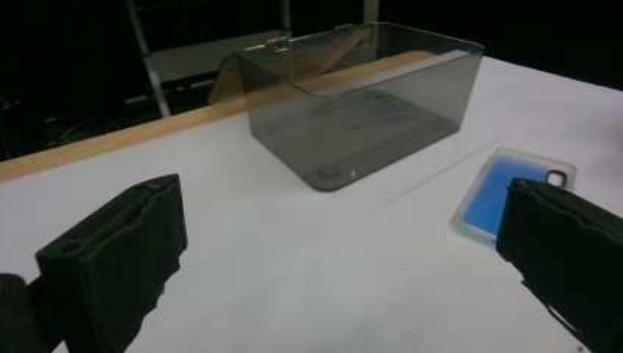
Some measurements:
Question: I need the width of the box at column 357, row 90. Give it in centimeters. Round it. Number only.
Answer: 26

